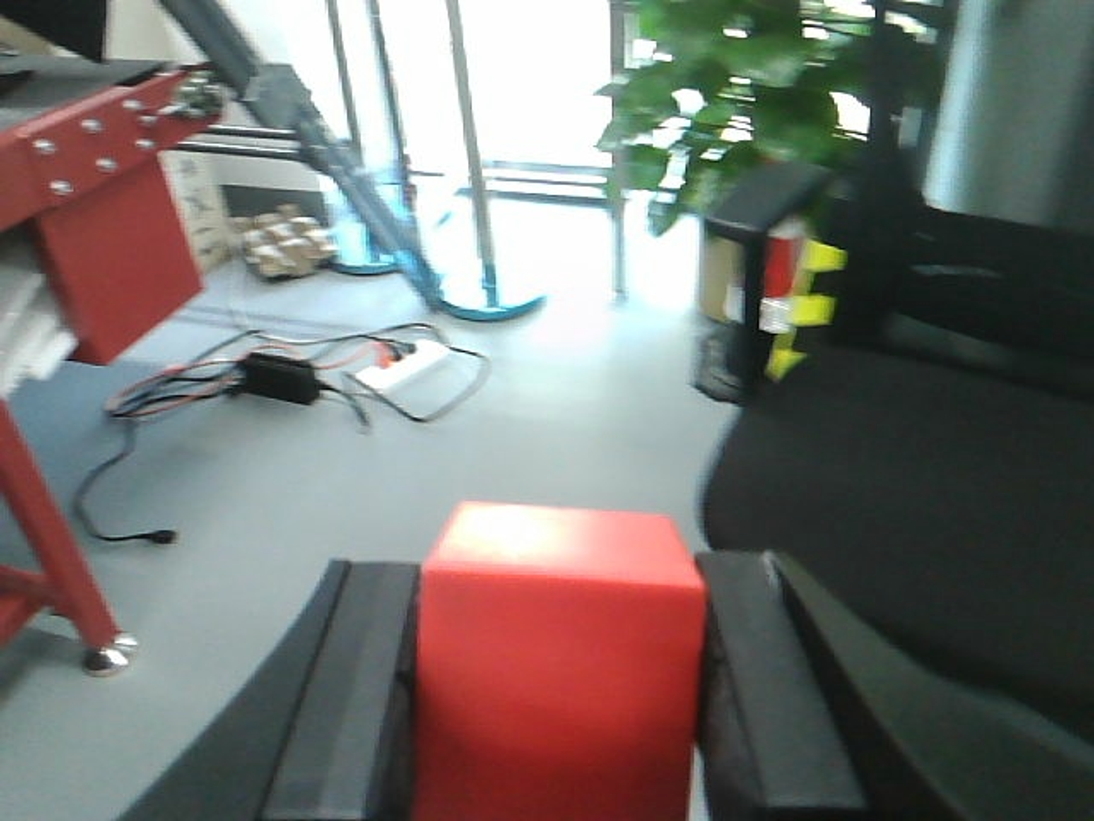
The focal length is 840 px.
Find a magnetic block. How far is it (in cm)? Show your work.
Location: (559, 631)
Opposite edges: (417, 661), (697, 667)
Size in the image = √((697 - 417)² + (667 - 661)²) = 280 px
Actual size ≈ 3.1 cm
Distance = focal length × actual size / size in the image = 840 × 3.1 / 280 = 9.3 cm
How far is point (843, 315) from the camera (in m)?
1.172
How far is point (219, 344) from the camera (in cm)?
226.3
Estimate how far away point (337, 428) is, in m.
1.889
